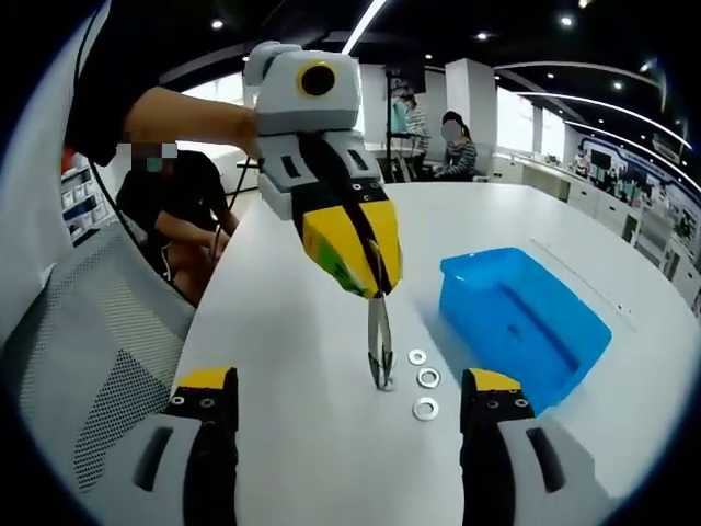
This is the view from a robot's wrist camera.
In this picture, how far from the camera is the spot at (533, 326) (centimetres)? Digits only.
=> 18.6
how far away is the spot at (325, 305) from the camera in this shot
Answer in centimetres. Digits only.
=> 24.6
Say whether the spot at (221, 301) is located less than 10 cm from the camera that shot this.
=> No
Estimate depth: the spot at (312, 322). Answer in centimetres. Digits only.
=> 22.5
